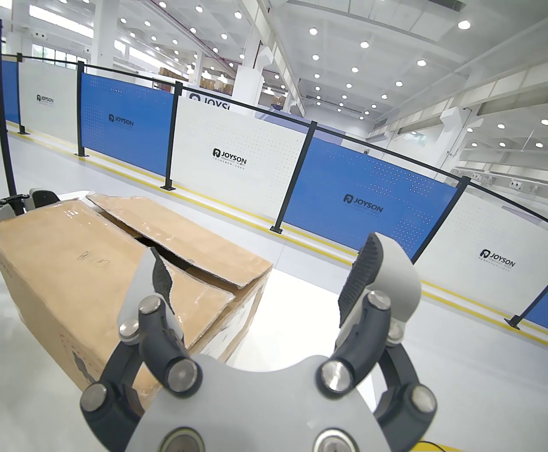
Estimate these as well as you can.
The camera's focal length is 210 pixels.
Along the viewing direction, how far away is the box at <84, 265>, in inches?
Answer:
9.2 in.
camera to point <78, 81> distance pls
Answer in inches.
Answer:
87.0 in.
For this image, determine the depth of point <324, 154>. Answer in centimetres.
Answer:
202.9 cm.
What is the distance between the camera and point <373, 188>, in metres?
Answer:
2.012 m.
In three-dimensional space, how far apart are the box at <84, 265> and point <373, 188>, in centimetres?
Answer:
221.9 cm.
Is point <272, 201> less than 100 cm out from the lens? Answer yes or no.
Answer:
No.
